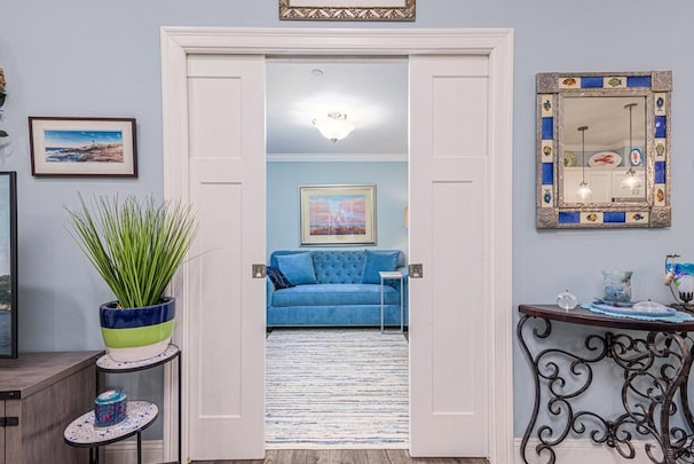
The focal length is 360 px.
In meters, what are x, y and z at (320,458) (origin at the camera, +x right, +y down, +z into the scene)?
(-0.14, 1.17, 1.83)

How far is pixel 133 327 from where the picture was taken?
53.4 inches

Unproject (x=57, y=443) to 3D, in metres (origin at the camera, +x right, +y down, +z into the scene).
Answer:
(-1.17, 0.85, 1.42)

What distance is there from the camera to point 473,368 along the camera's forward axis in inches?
71.4

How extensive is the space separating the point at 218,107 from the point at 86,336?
1.31 m

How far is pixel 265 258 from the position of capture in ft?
6.09

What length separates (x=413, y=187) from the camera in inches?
72.0

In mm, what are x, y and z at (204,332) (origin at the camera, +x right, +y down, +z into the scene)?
(-724, 512, 1797)

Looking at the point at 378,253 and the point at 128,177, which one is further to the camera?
the point at 378,253

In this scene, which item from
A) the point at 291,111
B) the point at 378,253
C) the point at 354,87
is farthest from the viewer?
the point at 378,253

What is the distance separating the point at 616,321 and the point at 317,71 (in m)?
2.47

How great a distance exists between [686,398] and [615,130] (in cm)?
132

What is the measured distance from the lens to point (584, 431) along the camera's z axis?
1747 mm

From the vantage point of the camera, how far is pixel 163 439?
1.73m

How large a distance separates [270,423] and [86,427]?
1120 mm

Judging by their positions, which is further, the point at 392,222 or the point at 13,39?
the point at 392,222

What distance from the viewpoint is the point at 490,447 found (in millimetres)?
1775

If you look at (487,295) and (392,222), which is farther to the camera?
(392,222)

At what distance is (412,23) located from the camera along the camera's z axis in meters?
1.77

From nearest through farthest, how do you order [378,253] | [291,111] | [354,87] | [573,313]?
1. [573,313]
2. [354,87]
3. [291,111]
4. [378,253]

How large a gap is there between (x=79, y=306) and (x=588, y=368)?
2.52 m

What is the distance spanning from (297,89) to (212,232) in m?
1.82

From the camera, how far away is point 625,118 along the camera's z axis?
1.75 m
